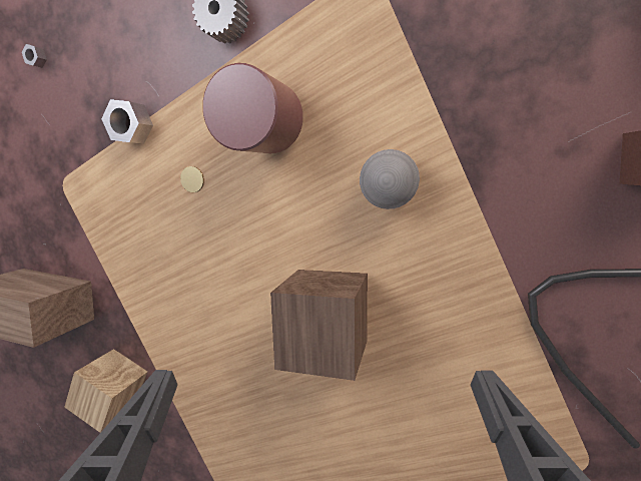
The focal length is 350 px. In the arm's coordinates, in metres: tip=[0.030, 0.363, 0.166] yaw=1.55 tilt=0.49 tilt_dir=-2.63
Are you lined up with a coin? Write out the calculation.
Coin: at (192, 179)
Going straight down, the gripper lands at: (380, 253)
Gap right in the picture ≈ -0.160 m
Gap up in the picture ≈ 0.055 m
Picture right, in the arm's axes = (cos(yaw), sin(yaw)) = (cos(1.55), sin(1.55)) = (0.021, 1.000)
Picture up, in the arm's axes = (-sin(yaw), cos(yaw)) = (-1.000, 0.021)
Move = gap right * picture right + gap up * picture up = -0.160 * (0.021, 1.000) + 0.055 * (-1.000, 0.021) = (-0.058, -0.159) m
New position = tip + move = (0.030, 0.363) + (-0.058, -0.159) = (-0.028, 0.204) m
Length of the move = sqrt((-0.058)^2 + (-0.159)^2) = 0.169 m
Lined up (within 0.02 m)? 0.169 >= 0.02, so no
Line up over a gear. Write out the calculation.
Gear: at (222, 21)
Going straight down, the gripper lands at: (380, 253)
Gap right in the picture ≈ -0.114 m
Gap up in the picture ≈ 0.166 m
Picture right, in the arm's axes = (cos(yaw), sin(yaw)) = (cos(1.55), sin(1.55)) = (0.021, 1.000)
Picture up, in the arm's axes = (-sin(yaw), cos(yaw)) = (-1.000, 0.021)
Move = gap right * picture right + gap up * picture up = -0.114 * (0.021, 1.000) + 0.166 * (-1.000, 0.021) = (-0.168, -0.111) m
New position = tip + move = (0.030, 0.363) + (-0.168, -0.111) = (-0.138, 0.252) m
Length of the move = sqrt((-0.168)^2 + (-0.111)^2) = 0.201 m
Lined up to begin with (within 0.02 m)? 0.201 >= 0.02, so no
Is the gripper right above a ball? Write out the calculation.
Ball: at (389, 178)
Going straight down, the gripper lands at: (380, 253)
Gap right in the picture ≈ 0.007 m
Gap up in the picture ≈ 0.057 m
Picture right, in the arm's axes = (cos(yaw), sin(yaw)) = (cos(1.55), sin(1.55)) = (0.021, 1.000)
Picture up, in the arm's axes = (-sin(yaw), cos(yaw)) = (-1.000, 0.021)
Move = gap right * picture right + gap up * picture up = 0.007 * (0.021, 1.000) + 0.057 * (-1.000, 0.021) = (-0.057, 0.008) m
New position = tip + move = (0.030, 0.363) + (-0.057, 0.008) = (-0.027, 0.371) m
Length of the move = sqrt((-0.057)^2 + 0.008^2) = 0.058 m
Lined up (within 0.02 m)? 0.058 >= 0.02, so no
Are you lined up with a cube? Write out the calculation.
Cube: at (321, 323)
Going straight down, the gripper lands at: (380, 253)
Gap right in the picture ≈ -0.032 m
Gap up in the picture ≈ -0.036 m
Picture right, in the arm's axes = (cos(yaw), sin(yaw)) = (cos(1.55), sin(1.55)) = (0.021, 1.000)
Picture up, in the arm's axes = (-sin(yaw), cos(yaw)) = (-1.000, 0.021)
Move = gap right * picture right + gap up * picture up = -0.032 * (0.021, 1.000) + (-0.036) * (-1.000, 0.021) = (0.035, -0.033) m
New position = tip + move = (0.030, 0.363) + (0.035, -0.033) = (0.065, 0.330) m
Length of the move = sqrt(0.035^2 + (-0.033)^2) = 0.048 m
Lined up (within 0.02 m)? 0.048 >= 0.02, so no
